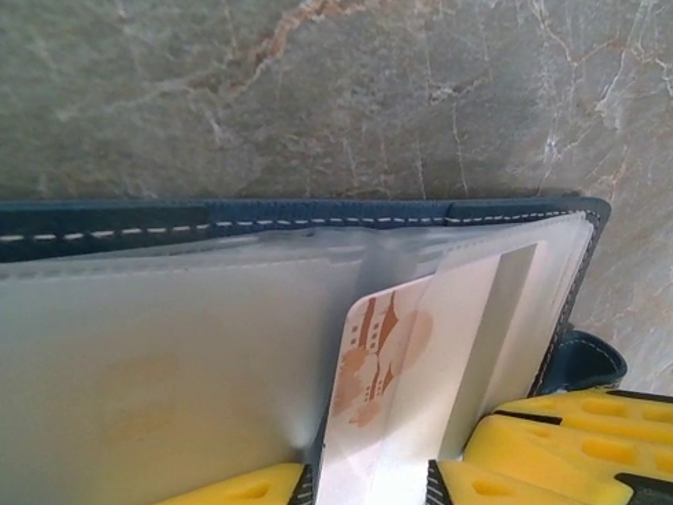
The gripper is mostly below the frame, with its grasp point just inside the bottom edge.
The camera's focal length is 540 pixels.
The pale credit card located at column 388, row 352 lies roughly 0.023 metres from the fingertips.
